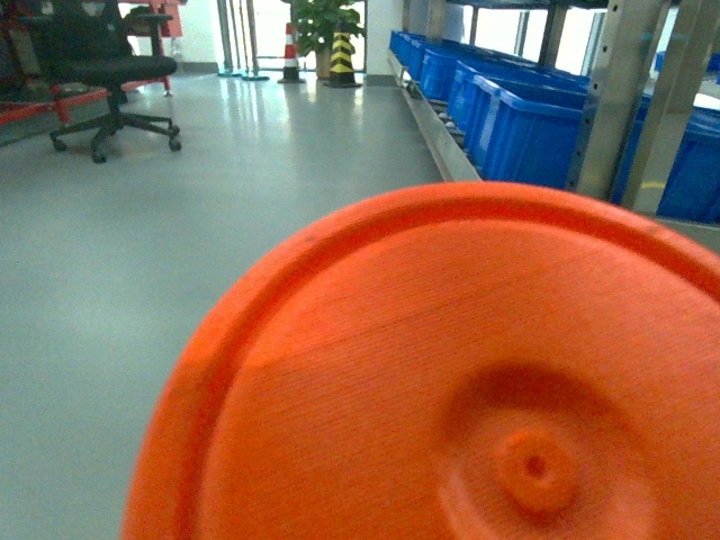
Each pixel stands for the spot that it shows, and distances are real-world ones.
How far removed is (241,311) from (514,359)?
0.182 ft

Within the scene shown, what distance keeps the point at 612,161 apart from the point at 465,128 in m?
0.598

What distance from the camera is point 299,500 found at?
76 millimetres

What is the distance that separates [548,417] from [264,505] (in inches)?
2.08

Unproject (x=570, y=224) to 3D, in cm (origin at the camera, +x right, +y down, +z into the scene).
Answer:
(4.6, -1.3, 10.4)

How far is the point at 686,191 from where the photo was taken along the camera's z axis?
85.3 centimetres

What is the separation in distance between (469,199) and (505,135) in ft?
2.612

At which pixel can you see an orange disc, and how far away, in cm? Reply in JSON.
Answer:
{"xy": [450, 384], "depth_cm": 8.3}

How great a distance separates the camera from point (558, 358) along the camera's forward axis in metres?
0.085

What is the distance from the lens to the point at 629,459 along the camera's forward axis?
0.078 m

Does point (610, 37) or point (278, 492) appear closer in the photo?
point (278, 492)

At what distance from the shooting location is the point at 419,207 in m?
0.107

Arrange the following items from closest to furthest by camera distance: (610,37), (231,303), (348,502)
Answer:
1. (348,502)
2. (231,303)
3. (610,37)

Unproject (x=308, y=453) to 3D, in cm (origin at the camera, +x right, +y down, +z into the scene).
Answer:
(-1.1, 3.1, 7.9)

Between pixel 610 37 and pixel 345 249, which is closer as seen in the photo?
pixel 345 249

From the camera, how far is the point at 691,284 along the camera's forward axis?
0.094m

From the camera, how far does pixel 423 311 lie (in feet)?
0.296

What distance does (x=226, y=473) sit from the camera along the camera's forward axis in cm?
7.9
